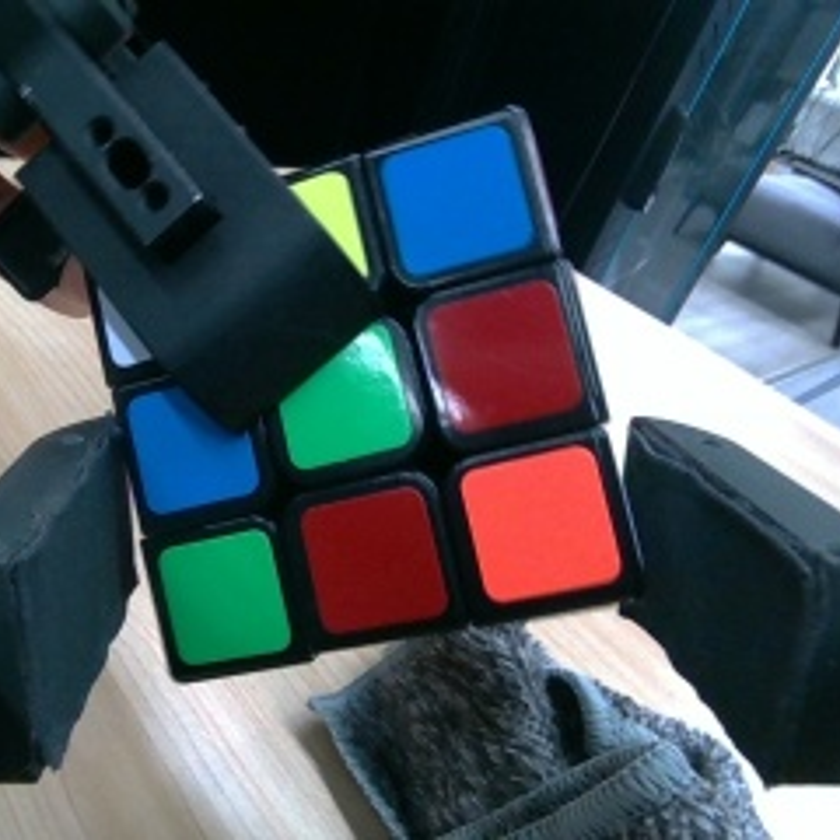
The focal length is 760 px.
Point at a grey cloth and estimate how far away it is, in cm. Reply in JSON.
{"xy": [491, 743], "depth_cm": 16.1}
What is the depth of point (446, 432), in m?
0.086
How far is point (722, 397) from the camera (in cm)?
44.9
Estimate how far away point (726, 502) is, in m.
0.075
